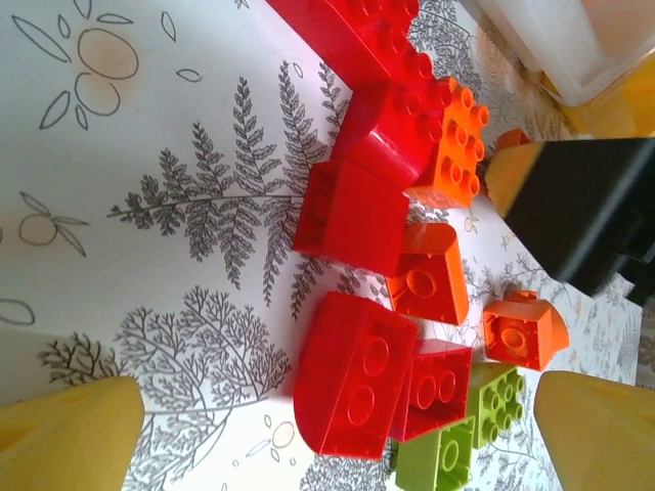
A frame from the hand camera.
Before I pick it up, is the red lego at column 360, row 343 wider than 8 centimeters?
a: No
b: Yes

a

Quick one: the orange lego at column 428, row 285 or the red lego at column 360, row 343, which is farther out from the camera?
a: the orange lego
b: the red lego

a

